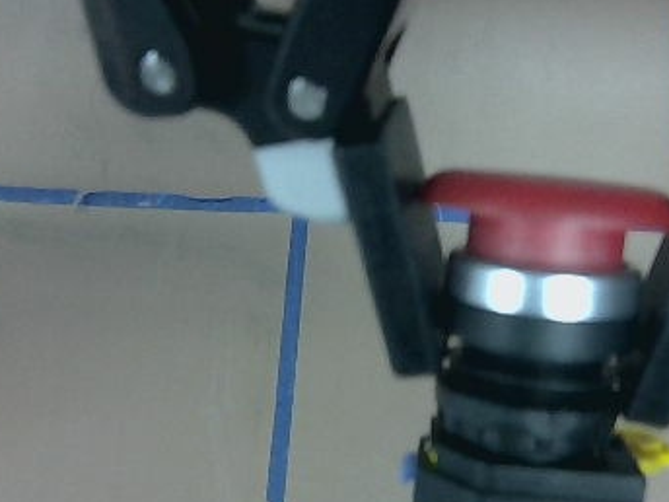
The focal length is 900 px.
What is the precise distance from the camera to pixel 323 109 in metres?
0.12

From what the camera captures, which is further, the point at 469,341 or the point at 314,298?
the point at 314,298

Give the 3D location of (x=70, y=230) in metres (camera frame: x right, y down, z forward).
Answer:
(-0.155, -0.011, 0.560)

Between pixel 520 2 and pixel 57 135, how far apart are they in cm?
30.2

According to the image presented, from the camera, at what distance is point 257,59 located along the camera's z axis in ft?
0.39

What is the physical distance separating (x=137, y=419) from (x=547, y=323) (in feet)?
1.41

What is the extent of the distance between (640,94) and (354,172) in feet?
1.60

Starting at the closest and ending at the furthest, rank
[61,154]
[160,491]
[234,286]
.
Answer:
[160,491]
[234,286]
[61,154]

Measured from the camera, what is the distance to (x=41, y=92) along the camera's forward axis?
1.942 feet

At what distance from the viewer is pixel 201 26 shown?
0.12 metres

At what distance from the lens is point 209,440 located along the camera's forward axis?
20.13 inches

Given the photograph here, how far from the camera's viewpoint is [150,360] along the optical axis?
0.53 meters

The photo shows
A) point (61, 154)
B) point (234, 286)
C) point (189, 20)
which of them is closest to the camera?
point (189, 20)

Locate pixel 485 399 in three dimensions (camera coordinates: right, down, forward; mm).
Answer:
(21, 21, 126)

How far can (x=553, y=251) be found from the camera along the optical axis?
121 mm

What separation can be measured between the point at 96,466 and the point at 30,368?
69mm

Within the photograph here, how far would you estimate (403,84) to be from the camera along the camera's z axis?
575 millimetres

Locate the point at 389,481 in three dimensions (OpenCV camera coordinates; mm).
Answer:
(30, 128, 495)

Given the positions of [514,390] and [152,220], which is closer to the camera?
[514,390]

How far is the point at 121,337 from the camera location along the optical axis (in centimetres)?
53.5

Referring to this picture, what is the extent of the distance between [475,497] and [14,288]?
47.3 centimetres

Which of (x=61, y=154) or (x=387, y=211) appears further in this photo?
(x=61, y=154)
